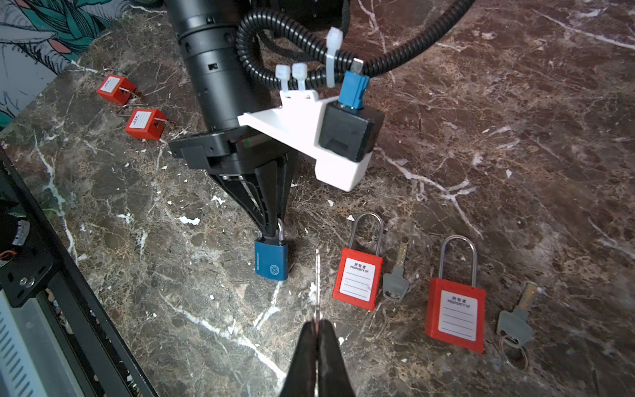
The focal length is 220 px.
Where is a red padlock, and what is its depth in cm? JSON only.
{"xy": [455, 316], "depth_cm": 18.2}
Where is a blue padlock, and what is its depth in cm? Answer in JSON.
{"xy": [272, 250], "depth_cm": 22.2}
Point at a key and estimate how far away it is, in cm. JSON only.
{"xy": [512, 321], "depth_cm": 18.7}
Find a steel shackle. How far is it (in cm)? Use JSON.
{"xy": [455, 236], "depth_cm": 21.3}
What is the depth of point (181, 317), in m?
0.248
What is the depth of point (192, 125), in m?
0.334
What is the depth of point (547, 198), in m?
0.212
